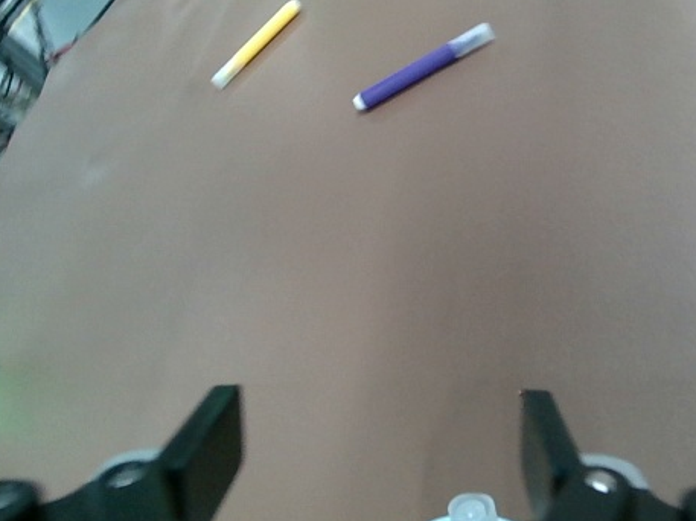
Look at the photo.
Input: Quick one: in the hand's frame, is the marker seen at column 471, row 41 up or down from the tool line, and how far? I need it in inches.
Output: 6 in up
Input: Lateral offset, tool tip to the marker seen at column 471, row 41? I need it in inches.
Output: 2 in right
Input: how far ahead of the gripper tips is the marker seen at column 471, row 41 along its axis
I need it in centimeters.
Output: 36 cm
